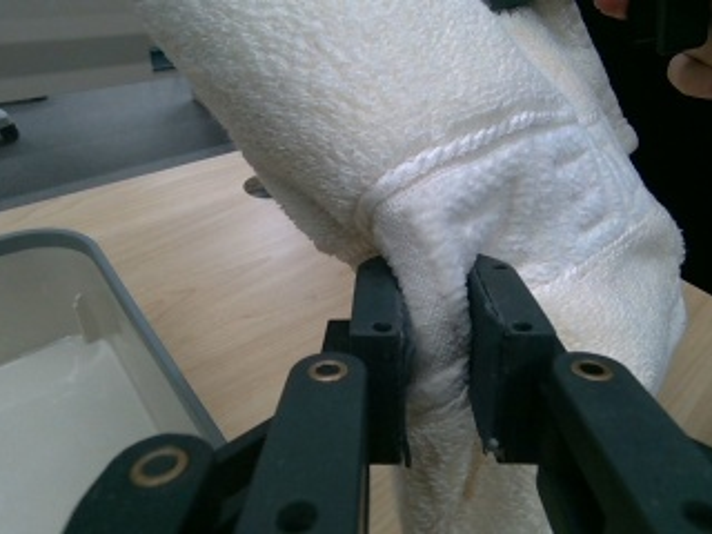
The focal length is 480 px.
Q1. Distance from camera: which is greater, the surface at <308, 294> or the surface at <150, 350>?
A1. The surface at <308, 294>, I'd say.

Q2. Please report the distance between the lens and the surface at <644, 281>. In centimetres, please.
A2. 14.4 centimetres.

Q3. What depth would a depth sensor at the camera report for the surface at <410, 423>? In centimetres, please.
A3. 9.2 centimetres, roughly.

